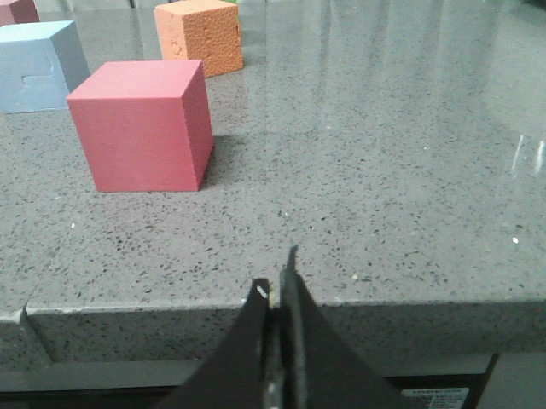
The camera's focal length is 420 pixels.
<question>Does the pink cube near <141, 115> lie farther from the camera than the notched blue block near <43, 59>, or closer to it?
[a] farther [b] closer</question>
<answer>b</answer>
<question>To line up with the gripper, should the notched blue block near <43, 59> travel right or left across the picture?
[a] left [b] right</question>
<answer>b</answer>
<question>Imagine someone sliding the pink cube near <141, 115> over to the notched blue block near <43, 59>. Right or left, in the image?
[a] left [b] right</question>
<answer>a</answer>
